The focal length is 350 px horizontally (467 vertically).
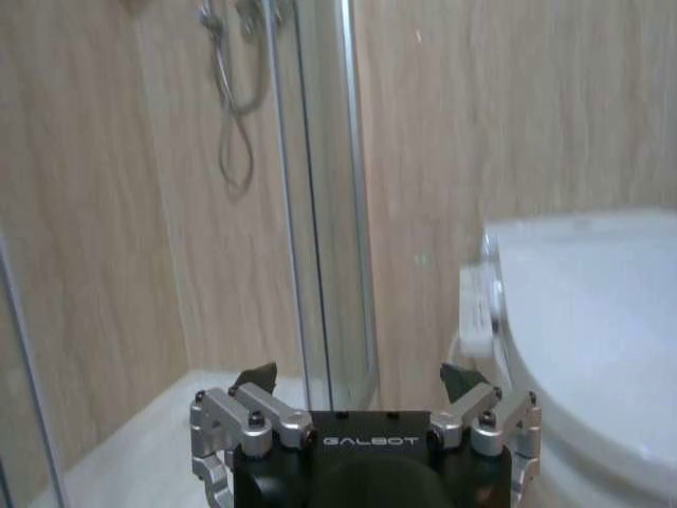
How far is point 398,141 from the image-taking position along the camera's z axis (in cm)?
113.7

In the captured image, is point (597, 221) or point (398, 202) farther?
point (398, 202)

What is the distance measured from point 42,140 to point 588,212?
64.71 inches

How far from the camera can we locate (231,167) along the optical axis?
1321mm

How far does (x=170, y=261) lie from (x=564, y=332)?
142.3 centimetres

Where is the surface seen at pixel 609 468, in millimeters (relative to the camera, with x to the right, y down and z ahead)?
(373, 217, 472)

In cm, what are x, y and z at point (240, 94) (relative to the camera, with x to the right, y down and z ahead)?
(-36.7, -45.3, 126.3)

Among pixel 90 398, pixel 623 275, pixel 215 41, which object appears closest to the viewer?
pixel 623 275

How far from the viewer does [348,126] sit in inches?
45.31

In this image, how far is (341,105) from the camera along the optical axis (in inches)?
45.33

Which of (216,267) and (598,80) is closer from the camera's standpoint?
(598,80)

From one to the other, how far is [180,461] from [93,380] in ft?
1.165

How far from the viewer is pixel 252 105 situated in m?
1.257

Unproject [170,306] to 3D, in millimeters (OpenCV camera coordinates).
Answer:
(-726, 152, 1468)

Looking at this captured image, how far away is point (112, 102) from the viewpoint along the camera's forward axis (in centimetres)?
124.2

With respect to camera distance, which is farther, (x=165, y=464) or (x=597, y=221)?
(x=165, y=464)

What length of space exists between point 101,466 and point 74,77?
953 millimetres

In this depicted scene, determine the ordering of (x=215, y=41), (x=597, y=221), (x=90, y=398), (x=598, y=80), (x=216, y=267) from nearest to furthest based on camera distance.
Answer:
(x=597, y=221) → (x=598, y=80) → (x=90, y=398) → (x=215, y=41) → (x=216, y=267)

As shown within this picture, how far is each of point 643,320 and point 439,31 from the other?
0.791 metres

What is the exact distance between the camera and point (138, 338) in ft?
4.303

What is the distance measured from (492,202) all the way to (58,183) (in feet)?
4.457

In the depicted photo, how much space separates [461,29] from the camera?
40.67 inches

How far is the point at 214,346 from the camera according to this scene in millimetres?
1489
